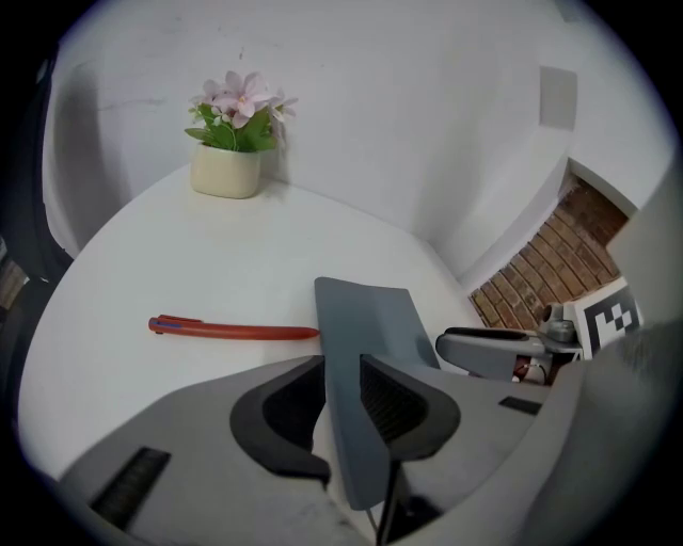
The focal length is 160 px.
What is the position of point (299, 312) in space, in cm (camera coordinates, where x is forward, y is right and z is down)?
(16.2, -4.5, 4.2)

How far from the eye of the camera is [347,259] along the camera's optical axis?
0.870 feet

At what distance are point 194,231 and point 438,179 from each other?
60.4cm

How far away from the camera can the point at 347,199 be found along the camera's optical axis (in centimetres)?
43.9

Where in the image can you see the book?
[369, 315]

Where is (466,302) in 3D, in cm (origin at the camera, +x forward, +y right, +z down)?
(41.2, 37.6, 9.0)

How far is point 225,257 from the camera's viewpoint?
6.36 inches

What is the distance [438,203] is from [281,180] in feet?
1.65

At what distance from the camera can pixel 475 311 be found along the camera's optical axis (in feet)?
1.31

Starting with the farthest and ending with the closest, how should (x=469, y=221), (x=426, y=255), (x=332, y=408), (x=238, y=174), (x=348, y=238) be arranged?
(x=469, y=221) → (x=426, y=255) → (x=348, y=238) → (x=238, y=174) → (x=332, y=408)

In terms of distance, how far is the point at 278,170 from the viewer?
0.34 meters

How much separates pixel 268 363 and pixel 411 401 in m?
0.11

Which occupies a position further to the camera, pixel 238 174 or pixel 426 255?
pixel 426 255

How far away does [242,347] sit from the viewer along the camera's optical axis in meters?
0.11

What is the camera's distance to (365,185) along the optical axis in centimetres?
41.4

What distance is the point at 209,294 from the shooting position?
12.7 cm

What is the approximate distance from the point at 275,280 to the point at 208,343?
0.307 ft

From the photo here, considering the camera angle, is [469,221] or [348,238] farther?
[469,221]
